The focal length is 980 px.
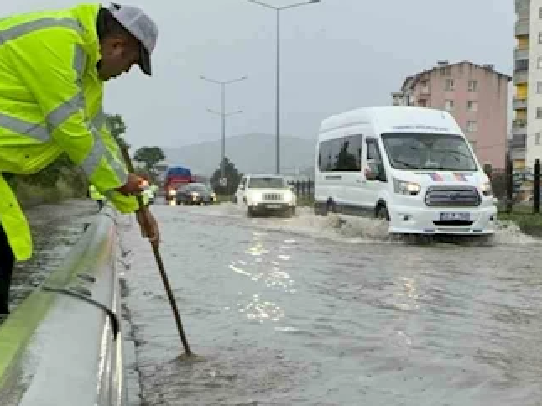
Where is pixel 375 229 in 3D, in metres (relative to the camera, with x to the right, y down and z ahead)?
(1.91, 0.48, 17.89)

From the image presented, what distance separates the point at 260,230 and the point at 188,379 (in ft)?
52.0

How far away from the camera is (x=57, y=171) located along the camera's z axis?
102 feet

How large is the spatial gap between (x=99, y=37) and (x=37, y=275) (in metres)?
5.99

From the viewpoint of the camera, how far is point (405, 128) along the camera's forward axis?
60.4 ft

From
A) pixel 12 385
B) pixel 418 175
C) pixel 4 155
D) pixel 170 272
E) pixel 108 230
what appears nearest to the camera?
pixel 12 385

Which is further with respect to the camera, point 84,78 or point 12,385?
point 84,78

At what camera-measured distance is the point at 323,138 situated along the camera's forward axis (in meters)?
22.9

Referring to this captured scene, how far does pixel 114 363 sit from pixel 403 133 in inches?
625

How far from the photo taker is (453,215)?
645 inches

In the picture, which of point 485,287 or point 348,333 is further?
point 485,287

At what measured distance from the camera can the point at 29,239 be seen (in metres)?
4.02

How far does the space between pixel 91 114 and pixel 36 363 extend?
7.58 feet

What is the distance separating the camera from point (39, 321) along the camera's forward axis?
247 centimetres

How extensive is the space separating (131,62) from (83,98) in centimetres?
28

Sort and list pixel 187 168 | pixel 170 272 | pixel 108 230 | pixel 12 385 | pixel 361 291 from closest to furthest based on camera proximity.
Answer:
pixel 12 385, pixel 108 230, pixel 361 291, pixel 170 272, pixel 187 168

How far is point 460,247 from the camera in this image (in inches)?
622

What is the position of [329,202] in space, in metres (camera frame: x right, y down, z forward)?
(1.30, -0.02, 21.47)

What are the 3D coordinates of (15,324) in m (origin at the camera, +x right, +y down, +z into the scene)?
(-0.61, 0.30, 2.45)

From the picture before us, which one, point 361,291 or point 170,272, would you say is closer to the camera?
point 361,291

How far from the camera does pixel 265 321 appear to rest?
761 centimetres

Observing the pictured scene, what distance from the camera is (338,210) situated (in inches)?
822

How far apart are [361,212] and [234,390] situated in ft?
45.8
